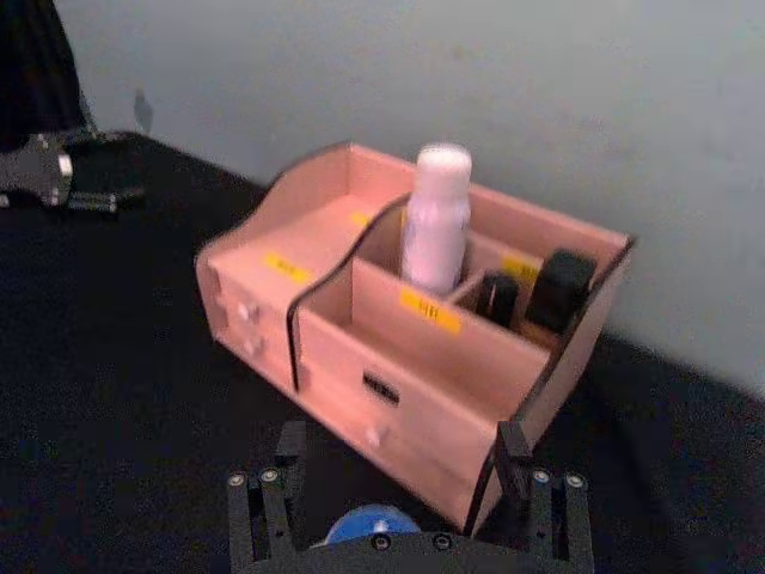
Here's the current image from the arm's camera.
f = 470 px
Width-wise, the white bottle comes in at 1.6 inches.
Based on the photo, the length of the white bottle is estimated at 4.0 inches.
From where the picture was taken, the white bottle is about 12.0 inches away.
